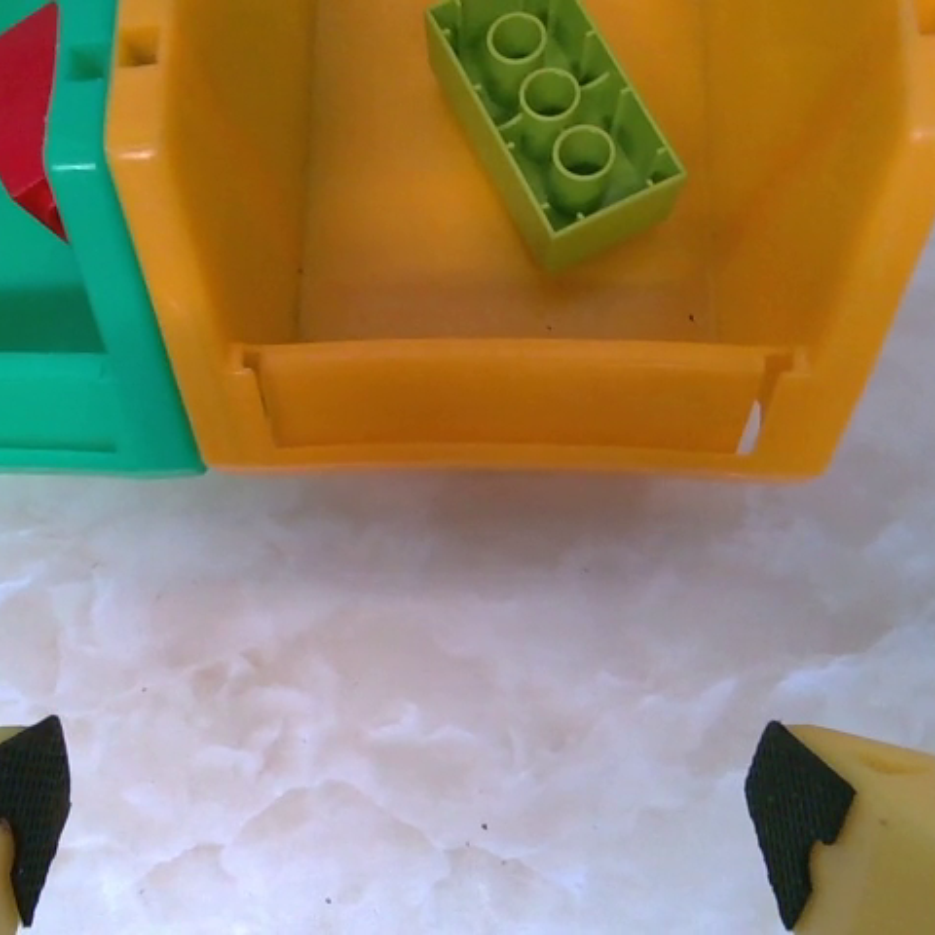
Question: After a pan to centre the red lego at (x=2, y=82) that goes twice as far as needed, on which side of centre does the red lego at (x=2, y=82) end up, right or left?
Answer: Right.

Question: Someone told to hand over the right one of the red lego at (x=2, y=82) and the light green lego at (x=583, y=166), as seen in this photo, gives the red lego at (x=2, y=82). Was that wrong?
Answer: Yes.

